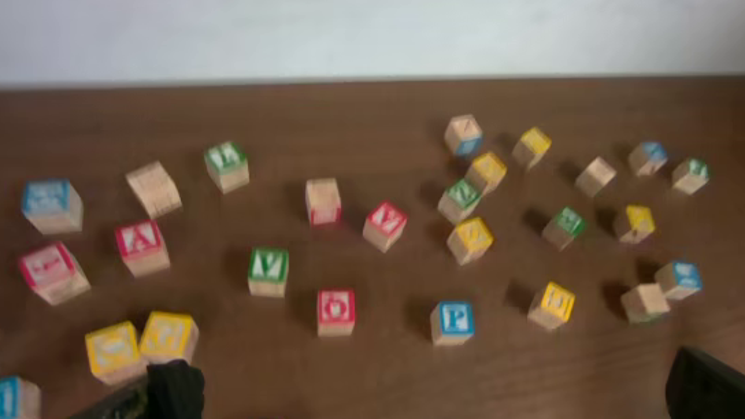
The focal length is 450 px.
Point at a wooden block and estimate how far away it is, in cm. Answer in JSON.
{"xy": [54, 274], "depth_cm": 34.4}
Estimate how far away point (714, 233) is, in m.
0.591
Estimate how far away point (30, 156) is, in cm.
41.7
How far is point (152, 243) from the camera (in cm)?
37.2
